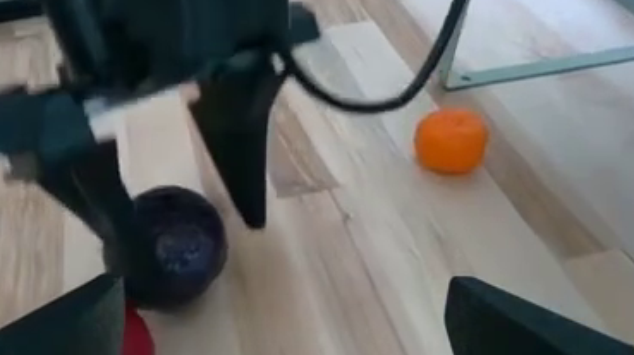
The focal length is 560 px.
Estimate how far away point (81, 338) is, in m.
0.084
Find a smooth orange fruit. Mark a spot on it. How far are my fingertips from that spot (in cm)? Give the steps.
Where the fingertips would meet: pixel (288, 298), depth ~ 10.9 cm
Smooth orange fruit: pixel (452, 132), depth ~ 33.3 cm
Ahead = object depth - fingertip depth = 33.3 - 10.9 = 22.4 cm
Right of the fingertips ~ 12.0 cm
Down from the fingertips ~ -6.1 cm
Straight-line distance = sqrt(ahead**2 + right**2 + down**2) = sqrt(22.4**2 + 12.0**2 + (-6.1)**2) = 26.1 cm
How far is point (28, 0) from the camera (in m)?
0.511
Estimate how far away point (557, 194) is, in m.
0.330
